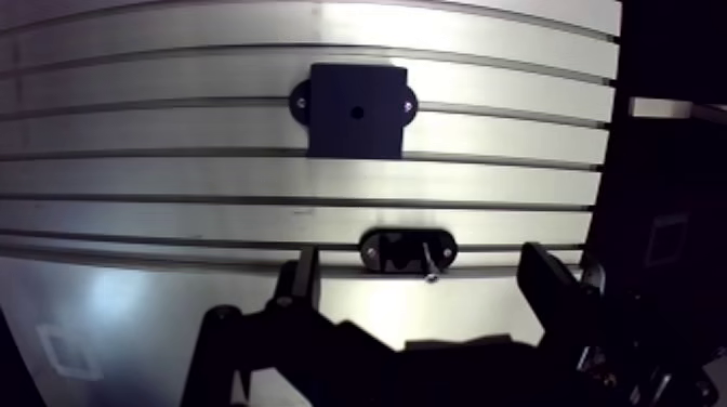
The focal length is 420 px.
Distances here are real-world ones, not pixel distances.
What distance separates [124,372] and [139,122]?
0.343 meters

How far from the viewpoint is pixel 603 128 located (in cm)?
40.0

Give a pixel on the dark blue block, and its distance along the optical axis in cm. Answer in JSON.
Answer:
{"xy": [357, 135], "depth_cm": 32.2}

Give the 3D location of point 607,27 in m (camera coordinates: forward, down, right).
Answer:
(0.354, -0.195, 0.281)

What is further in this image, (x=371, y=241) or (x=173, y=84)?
(x=371, y=241)

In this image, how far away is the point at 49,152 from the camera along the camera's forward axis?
0.380 metres

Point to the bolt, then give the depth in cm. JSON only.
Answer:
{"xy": [432, 277], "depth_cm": 42.7}

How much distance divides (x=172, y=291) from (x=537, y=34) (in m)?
0.478

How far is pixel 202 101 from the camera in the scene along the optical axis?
1.240 ft

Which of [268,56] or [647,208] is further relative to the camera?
[647,208]

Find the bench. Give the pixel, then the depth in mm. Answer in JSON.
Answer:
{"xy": [162, 179], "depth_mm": 399}

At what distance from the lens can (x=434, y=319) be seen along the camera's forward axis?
0.460 m

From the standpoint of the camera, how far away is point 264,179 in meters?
0.404

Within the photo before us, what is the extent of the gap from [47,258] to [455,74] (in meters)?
0.517

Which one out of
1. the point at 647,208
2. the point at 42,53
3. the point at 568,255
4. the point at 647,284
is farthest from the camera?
the point at 647,284

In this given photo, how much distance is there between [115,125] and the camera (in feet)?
1.232

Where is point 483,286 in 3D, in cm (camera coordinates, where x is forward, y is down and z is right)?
(44.6, 8.9, 15.2)

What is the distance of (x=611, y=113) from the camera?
39.0 cm

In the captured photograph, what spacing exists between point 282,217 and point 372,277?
0.114 metres

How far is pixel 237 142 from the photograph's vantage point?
1.276ft

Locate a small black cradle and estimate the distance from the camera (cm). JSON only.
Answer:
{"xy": [390, 249], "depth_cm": 42.4}
